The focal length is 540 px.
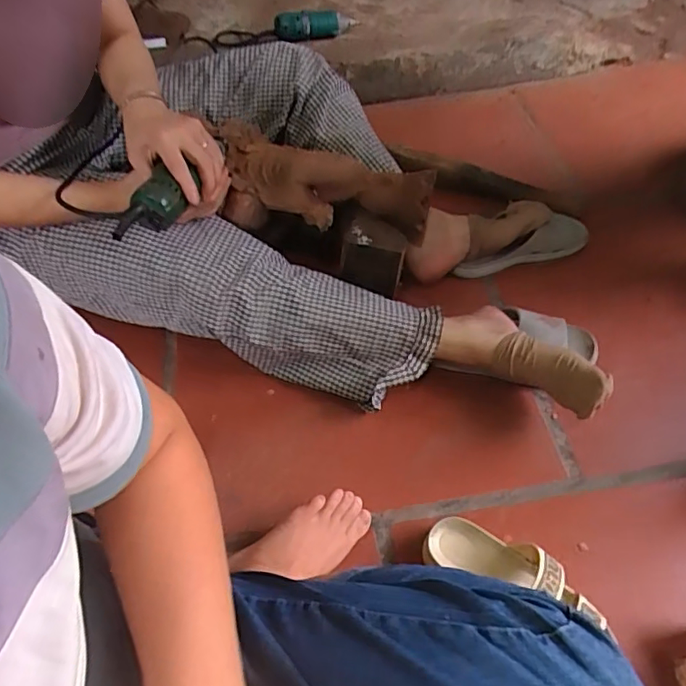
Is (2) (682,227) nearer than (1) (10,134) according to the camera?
No

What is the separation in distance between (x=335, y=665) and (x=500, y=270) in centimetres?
69.8

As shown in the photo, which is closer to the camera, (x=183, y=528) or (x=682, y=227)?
(x=183, y=528)

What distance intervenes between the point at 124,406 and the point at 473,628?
0.229 metres

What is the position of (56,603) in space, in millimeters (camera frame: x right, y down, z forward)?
(-124, 113, 236)

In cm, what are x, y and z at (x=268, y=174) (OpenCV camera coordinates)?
(-10.2, -23.2, 75.0)

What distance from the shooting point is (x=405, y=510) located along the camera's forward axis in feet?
2.209

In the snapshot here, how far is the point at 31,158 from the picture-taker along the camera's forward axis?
73.2 cm

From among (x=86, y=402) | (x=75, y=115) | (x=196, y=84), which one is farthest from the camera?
(x=196, y=84)

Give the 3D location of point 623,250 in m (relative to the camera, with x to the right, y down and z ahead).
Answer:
(0.463, -0.153, 0.899)

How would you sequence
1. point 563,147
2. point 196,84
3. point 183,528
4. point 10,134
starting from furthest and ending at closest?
point 563,147, point 196,84, point 10,134, point 183,528

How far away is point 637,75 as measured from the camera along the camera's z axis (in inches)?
45.59

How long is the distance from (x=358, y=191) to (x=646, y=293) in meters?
0.486

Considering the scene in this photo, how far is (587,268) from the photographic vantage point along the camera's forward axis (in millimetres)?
884

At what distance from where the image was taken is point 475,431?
739 millimetres

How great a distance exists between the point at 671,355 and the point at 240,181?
67.3cm

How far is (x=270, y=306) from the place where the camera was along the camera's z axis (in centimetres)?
70.2

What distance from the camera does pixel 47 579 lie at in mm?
231

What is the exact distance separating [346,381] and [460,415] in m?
0.163

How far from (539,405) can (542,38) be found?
0.868 metres

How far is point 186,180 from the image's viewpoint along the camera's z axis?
0.611m

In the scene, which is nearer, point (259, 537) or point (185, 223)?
point (259, 537)

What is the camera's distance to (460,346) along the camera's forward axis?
2.354 feet
